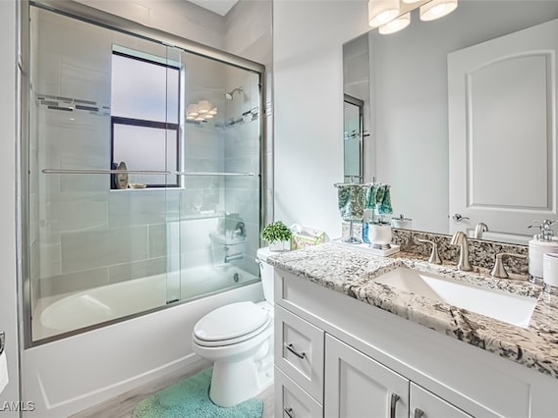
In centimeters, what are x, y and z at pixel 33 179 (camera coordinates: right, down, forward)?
(-146, -18, 170)

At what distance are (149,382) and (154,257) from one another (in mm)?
976

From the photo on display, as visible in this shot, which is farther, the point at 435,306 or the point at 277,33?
the point at 277,33

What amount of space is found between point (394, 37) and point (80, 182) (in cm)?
220

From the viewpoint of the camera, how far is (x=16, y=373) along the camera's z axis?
1.29m

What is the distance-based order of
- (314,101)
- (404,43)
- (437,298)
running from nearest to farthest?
(437,298), (404,43), (314,101)

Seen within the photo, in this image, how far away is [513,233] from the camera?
102 cm

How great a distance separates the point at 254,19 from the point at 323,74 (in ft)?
3.42

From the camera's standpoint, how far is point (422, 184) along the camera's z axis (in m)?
1.25

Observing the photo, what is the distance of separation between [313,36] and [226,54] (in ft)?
2.55

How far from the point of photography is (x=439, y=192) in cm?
120

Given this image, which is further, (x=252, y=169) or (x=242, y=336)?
(x=252, y=169)

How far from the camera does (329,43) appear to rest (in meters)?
1.65

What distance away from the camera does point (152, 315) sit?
5.72 ft

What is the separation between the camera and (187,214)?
2.52m

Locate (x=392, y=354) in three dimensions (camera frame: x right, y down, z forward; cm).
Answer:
(31, 40, 77)

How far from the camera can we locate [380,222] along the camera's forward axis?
4.40ft

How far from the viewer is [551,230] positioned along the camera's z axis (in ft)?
3.07

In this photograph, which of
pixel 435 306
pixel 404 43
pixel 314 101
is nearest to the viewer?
pixel 435 306

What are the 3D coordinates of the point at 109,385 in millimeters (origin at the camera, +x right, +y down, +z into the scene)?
(-933, 971, 1570)

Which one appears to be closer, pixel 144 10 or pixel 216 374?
pixel 216 374

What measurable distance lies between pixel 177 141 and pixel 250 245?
1.09 meters

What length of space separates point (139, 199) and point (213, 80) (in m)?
1.18
